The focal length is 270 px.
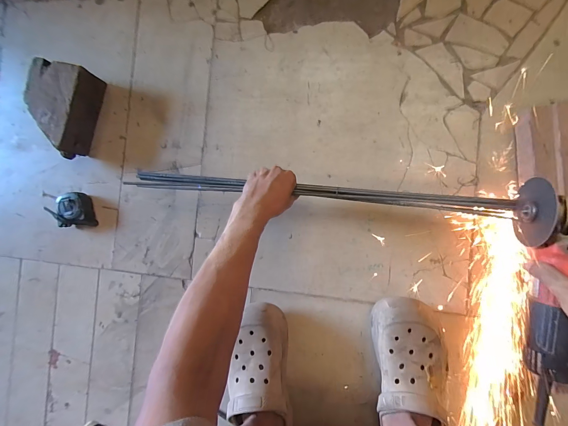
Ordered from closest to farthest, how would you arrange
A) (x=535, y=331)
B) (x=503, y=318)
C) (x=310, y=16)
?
(x=535, y=331)
(x=503, y=318)
(x=310, y=16)

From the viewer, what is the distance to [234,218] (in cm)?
37.5

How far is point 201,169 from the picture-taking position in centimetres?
56.4

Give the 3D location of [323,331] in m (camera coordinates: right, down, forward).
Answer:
(0.075, 0.229, 0.527)

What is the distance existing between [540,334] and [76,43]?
1027 millimetres

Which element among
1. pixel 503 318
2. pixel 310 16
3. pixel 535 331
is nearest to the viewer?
pixel 535 331

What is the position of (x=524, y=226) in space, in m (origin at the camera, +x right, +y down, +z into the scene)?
(0.336, 0.019, 0.382)

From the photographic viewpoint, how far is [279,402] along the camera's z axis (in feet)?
1.453

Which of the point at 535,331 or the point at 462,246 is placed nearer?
the point at 535,331

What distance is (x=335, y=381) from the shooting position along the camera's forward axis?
0.520 metres

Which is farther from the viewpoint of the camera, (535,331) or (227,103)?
(227,103)

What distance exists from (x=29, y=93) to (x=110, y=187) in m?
0.234

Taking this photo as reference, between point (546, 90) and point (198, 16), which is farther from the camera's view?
point (198, 16)

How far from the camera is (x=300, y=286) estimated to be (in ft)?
1.738

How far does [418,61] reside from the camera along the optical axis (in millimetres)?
511

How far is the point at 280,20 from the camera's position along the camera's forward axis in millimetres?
562

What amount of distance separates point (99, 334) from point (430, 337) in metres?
0.656

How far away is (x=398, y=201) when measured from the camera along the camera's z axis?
1.462 feet

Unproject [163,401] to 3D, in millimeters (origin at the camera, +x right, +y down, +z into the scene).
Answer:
(-93, 145, 211)

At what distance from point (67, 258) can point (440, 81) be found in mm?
838

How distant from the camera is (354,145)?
0.526 metres

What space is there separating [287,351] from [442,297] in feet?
1.001

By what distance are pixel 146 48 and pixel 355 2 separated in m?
0.451
